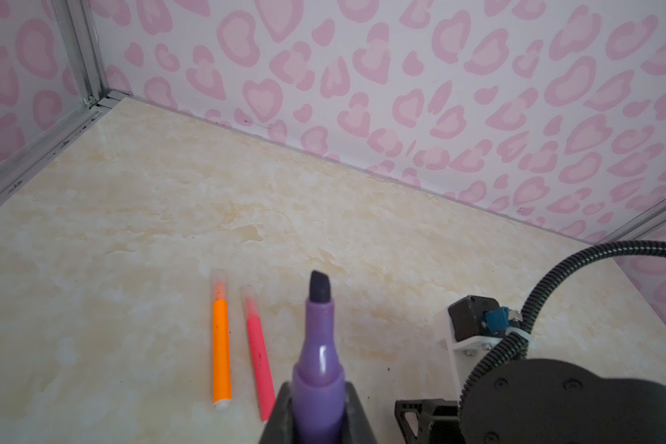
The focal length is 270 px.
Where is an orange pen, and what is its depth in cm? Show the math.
Location: (221, 358)
Edge pixels: (219, 269), (222, 408)
Size in pixels = sqrt((222 - 219)^2 + (408 - 269)^2) = 139 px
Actual size ≈ 14.1 cm
Distance from the camera = focal length * actual size / size in pixels = 270 * 14.1 / 139 = 27.4 cm
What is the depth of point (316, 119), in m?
0.528
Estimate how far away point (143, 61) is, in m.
0.472
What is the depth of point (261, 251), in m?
0.367
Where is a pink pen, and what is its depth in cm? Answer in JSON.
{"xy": [265, 385], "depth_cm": 25.9}
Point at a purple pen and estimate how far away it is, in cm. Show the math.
Location: (319, 372)
Edge pixels: (292, 378), (344, 378)
Size in pixels = 344 - 292 = 52 px
Actual size ≈ 1.3 cm
Distance from the camera = focal length * actual size / size in pixels = 270 * 1.3 / 52 = 6.8 cm
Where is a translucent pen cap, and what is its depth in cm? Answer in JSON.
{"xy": [218, 274], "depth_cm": 32.8}
